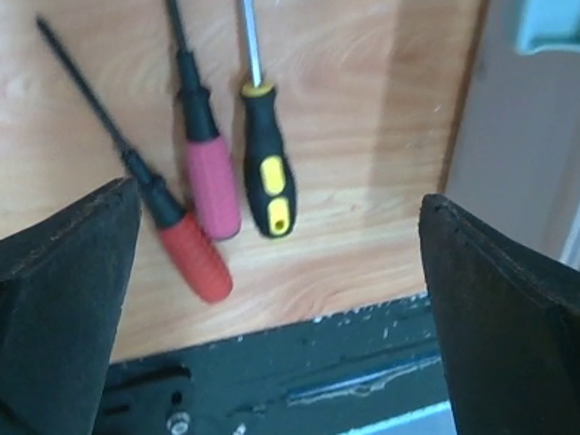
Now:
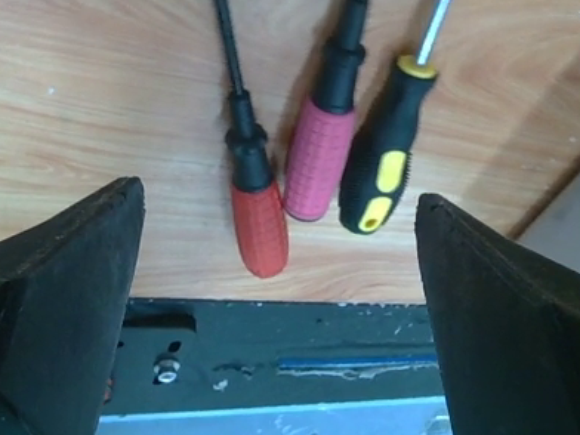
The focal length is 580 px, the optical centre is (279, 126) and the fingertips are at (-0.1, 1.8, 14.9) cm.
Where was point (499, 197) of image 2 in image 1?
[405, 177]
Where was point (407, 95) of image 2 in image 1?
[257, 111]
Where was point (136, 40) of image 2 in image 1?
[36, 136]
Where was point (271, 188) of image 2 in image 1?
[185, 221]
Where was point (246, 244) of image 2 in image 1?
[188, 276]
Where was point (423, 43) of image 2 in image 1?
[252, 68]
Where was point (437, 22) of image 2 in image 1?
[254, 49]
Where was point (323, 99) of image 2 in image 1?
[195, 135]
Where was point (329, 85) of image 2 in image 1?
[193, 122]
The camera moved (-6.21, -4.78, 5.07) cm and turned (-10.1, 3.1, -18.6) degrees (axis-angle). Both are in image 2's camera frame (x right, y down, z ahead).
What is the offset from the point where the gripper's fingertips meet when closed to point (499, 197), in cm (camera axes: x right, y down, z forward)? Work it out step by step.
Match in image 1: (405, 177)
Lens distortion: small
With the camera's turn undone = (405, 177) rotated by (10.1, -3.1, 18.6) degrees = (366, 108)
Disparity in x = 366 - 499 = -133 px
Pixels from centre = 366 - 279 = 87 px
Depth = (focal length * move right - pixels from centre * move ahead) / disparity = (580 * (-6.21) - 87 * 5.07) / (-133) = (-3601.8 - 441.09) / (-133) = -4042.89 / (-133) = 30.4 cm
Right of the camera = (x - centre x) * depth / focal length = (499 - 279) * 30.4 / 580 = 11.5 cm
Down from the camera = (y - centre y) * depth / focal length = (197 - 126) * 30.4 / 580 = 3.7 cm
Offset = (right, down, depth) - fingertips = (11.5, 3.7, 30.4) - (-0.1, 1.8, 14.9) = (11.6, 1.9, 15.5) cm
Would closing now pinch that exact spot? no
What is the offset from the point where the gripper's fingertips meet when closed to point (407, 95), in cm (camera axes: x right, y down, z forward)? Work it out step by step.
Match in image 1: (257, 111)
Lens distortion: small
With the camera's turn undone = (257, 111) rotated by (10.1, -3.1, 18.6) degrees = (248, -3)
Disparity in x = 248 - 407 = -159 px
Pixels from centre = 248 - 279 = -31 px
Depth = (focal length * move right - pixels from centre * move ahead) / disparity = (580 * (-6.21) - (-31) * 5.07) / (-159) = (-3601.8 - (-157.17)) / (-159) = -3444.63 / (-159) = 21.7 cm
Right of the camera = (x - centre x) * depth / focal length = (407 - 279) * 21.7 / 580 = 4.8 cm
Down from the camera = (y - centre y) * depth / focal length = (95 - 126) * 21.7 / 580 = -1.2 cm
Offset = (right, down, depth) - fingertips = (4.8, -1.2, 21.7) - (-0.1, 1.8, 14.9) = (4.9, -3.0, 6.8) cm
Would closing now pinch that exact spot? no
